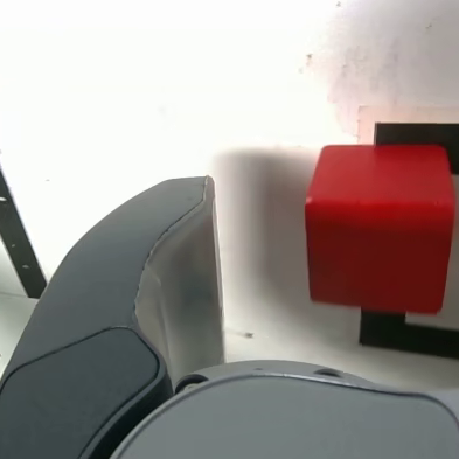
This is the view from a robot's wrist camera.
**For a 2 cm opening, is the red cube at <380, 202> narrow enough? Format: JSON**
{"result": false}

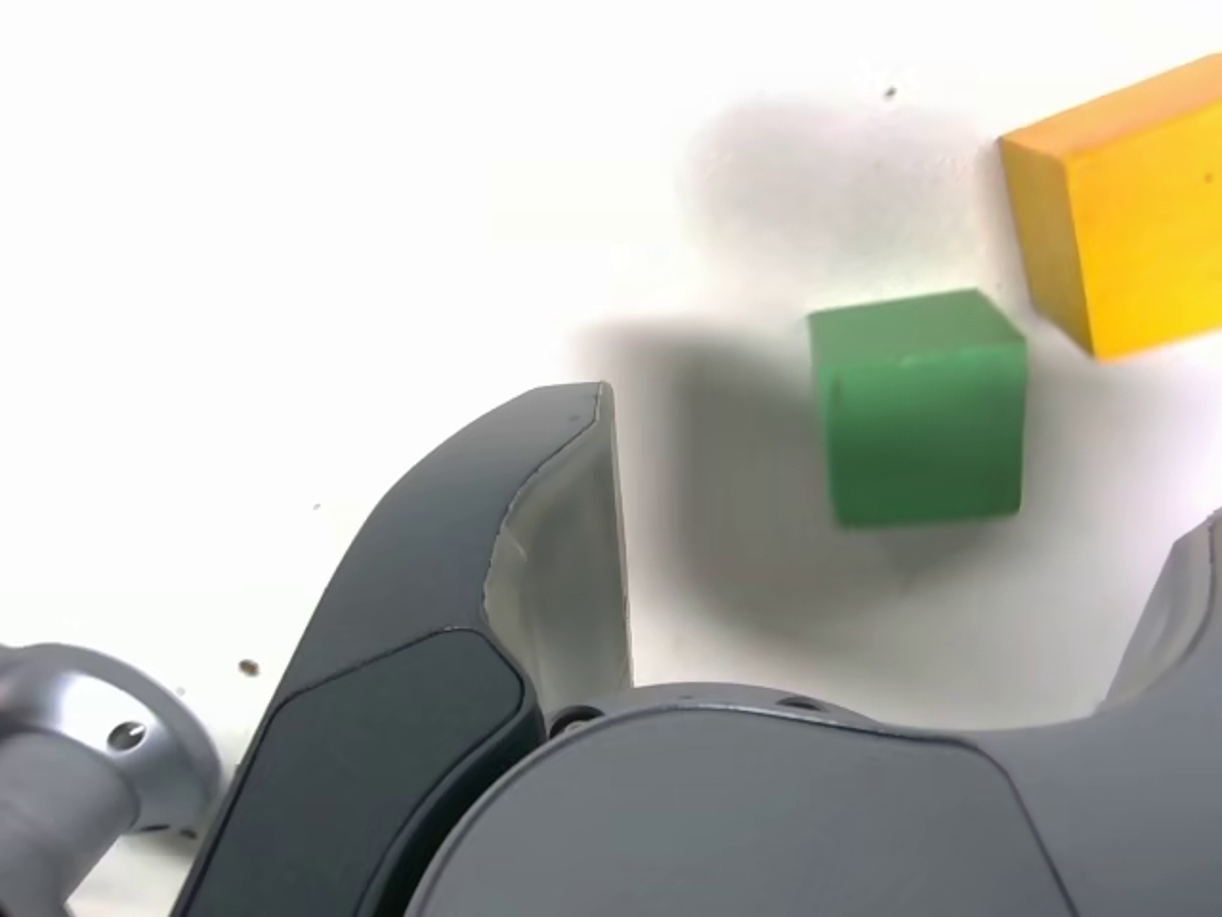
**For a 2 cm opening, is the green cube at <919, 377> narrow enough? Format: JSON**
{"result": false}

